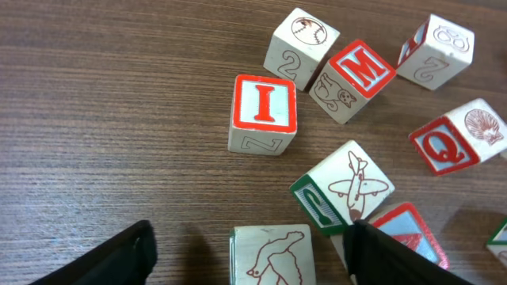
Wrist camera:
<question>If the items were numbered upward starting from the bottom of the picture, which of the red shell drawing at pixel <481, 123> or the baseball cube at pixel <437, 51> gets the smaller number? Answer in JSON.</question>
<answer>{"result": "the red shell drawing"}</answer>
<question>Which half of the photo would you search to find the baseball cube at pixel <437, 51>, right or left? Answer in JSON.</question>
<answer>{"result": "right"}</answer>
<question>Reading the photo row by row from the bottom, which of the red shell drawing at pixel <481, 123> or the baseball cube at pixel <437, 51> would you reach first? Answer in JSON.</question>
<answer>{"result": "the red shell drawing"}</answer>
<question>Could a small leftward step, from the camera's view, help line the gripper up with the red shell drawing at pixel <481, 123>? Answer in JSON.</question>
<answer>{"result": "no"}</answer>
